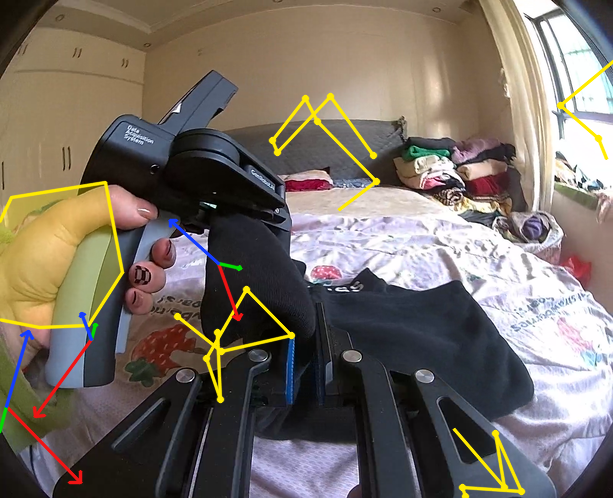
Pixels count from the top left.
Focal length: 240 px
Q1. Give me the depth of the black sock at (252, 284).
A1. Approximately 10.1 cm

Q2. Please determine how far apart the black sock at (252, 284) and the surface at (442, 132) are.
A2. Approximately 262.0 cm

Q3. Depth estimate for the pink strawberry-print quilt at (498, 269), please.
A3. Approximately 36.3 cm

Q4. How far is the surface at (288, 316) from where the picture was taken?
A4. Approximately 9.7 cm

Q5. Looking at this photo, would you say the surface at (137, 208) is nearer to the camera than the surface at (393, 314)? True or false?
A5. True

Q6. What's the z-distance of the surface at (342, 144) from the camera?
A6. Approximately 187.9 cm

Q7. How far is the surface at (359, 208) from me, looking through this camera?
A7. Approximately 102.3 cm

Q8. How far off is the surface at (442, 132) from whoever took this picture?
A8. Approximately 190.3 cm

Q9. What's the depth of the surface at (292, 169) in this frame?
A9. Approximately 196.9 cm

